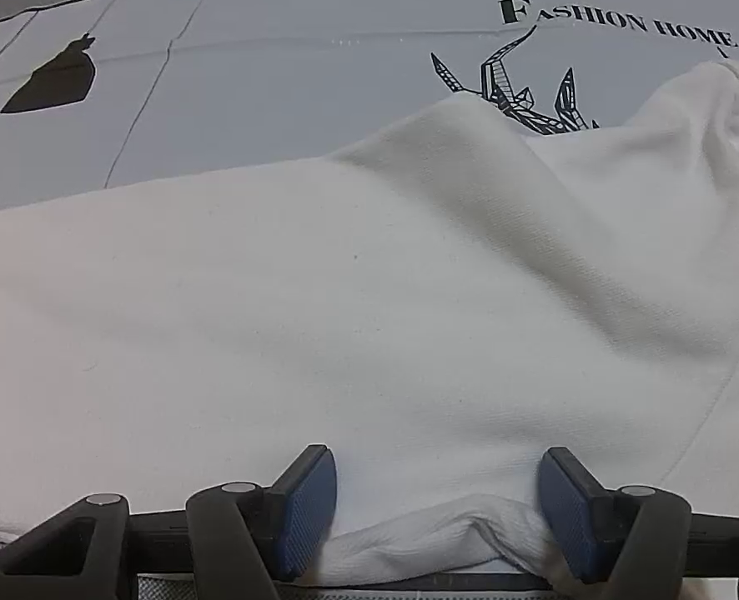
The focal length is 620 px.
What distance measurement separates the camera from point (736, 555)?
8.3cm

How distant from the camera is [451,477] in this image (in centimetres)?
15.0

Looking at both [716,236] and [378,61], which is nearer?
[716,236]

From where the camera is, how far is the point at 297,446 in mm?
169

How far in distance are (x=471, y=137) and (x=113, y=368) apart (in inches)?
5.32

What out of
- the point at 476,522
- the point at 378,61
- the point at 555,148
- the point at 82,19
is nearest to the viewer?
the point at 476,522

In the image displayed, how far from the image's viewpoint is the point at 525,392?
0.157 meters

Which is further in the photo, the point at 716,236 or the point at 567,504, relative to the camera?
the point at 716,236

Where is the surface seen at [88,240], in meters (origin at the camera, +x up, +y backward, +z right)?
(0.023, -0.224, -0.109)

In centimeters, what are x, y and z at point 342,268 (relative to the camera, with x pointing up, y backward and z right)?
(1.0, -19.9, -0.9)

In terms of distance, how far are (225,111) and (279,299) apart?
0.352 feet

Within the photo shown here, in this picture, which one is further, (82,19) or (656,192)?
(82,19)

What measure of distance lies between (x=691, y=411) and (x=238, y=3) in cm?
30.4

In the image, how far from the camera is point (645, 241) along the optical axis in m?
0.172

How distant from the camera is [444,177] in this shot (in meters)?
0.191

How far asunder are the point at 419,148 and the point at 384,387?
77mm

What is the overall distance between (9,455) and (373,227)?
144 mm

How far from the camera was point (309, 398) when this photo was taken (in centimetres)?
17.7

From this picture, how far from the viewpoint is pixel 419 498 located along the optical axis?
15.0cm

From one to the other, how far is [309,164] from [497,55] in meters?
0.107

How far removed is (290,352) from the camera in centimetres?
18.7

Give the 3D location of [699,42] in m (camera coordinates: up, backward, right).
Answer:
(0.133, -0.265, 0.164)

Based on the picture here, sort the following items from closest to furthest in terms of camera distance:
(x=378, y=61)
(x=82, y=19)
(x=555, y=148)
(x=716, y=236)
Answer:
1. (x=716, y=236)
2. (x=555, y=148)
3. (x=378, y=61)
4. (x=82, y=19)
